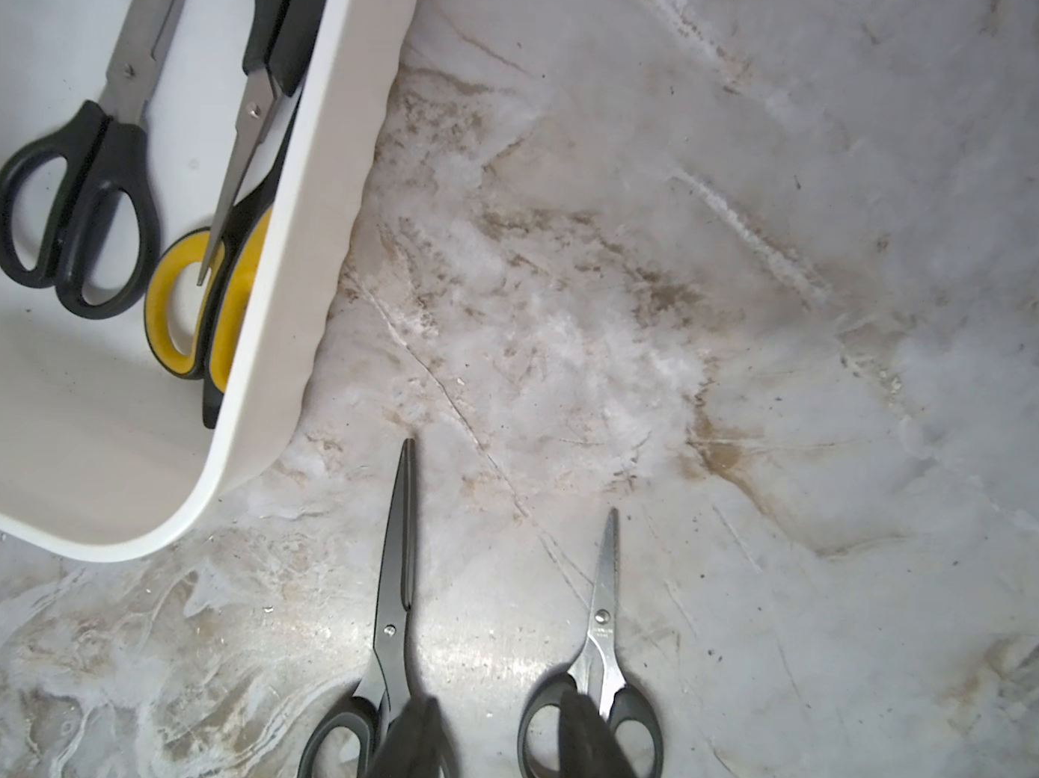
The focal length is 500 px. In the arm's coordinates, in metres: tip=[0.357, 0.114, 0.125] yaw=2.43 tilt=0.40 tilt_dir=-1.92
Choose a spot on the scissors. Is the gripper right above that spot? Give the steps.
Scissors: pixel (100, 143)
Going straight down, the gripper lands at: (545, 542)
Offset right in the picture ≈ -0.179 m
Offset up in the picture ≈ 0.148 m
Picture right, in the arm's axes = (cos(yaw), sin(yaw)) = (cos(2.43), sin(2.43)) = (-0.757, 0.653)
Picture up, in the arm's axes = (-sin(yaw), cos(yaw)) = (-0.653, -0.757)
Move = offset right * picture right + offset up * picture up = -0.179 * (-0.757, 0.653) + 0.148 * (-0.653, -0.757) = (0.039, -0.229) m
Target = tip + move = (0.357, 0.114) + (0.039, -0.229) = (0.396, -0.115) m
Length of the move = sqrt(0.039^2 + (-0.229)^2) = 0.232 m
Lined up (within 0.02 m)? 0.232 >= 0.02, so no
